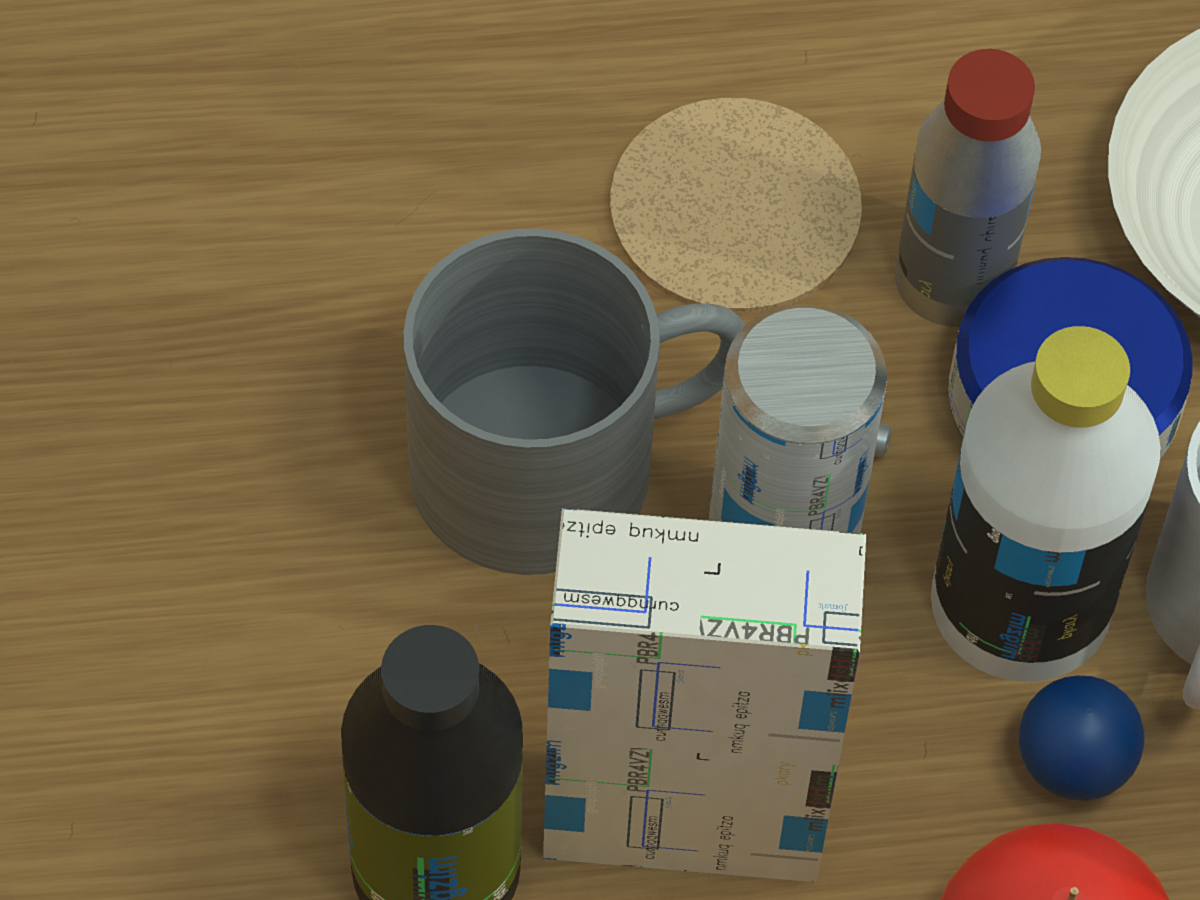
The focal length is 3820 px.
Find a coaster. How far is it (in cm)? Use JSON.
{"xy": [735, 205], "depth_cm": 143.1}
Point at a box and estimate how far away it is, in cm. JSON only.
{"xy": [698, 692], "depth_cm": 118.1}
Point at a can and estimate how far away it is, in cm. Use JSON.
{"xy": [798, 421], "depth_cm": 123.5}
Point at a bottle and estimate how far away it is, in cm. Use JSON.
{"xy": [1045, 510], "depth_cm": 124.0}
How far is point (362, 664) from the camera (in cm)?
133.7
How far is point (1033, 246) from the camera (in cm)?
143.0
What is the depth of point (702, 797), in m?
1.25
